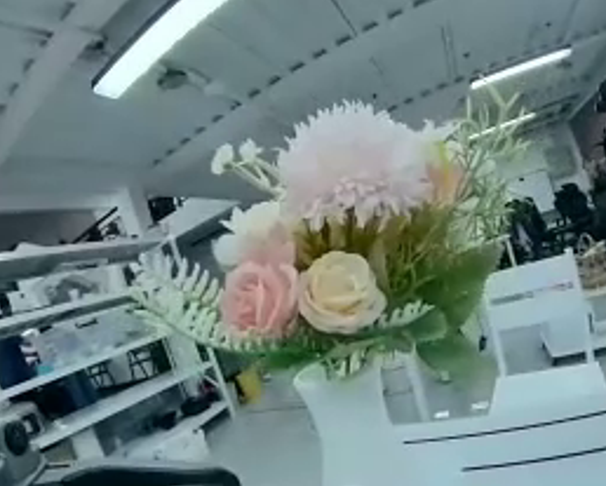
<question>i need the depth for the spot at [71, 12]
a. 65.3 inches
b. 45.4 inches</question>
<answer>a. 65.3 inches</answer>
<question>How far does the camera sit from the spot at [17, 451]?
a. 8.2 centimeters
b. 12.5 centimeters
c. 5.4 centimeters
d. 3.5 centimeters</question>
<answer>b. 12.5 centimeters</answer>
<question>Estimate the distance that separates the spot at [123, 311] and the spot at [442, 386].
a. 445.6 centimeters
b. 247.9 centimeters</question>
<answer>b. 247.9 centimeters</answer>
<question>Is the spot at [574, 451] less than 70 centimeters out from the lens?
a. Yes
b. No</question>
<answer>a. Yes</answer>
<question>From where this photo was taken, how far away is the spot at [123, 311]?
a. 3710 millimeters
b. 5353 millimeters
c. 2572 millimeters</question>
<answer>c. 2572 millimeters</answer>
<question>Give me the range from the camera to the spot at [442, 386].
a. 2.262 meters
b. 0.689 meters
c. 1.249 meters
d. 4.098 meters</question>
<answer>a. 2.262 meters</answer>
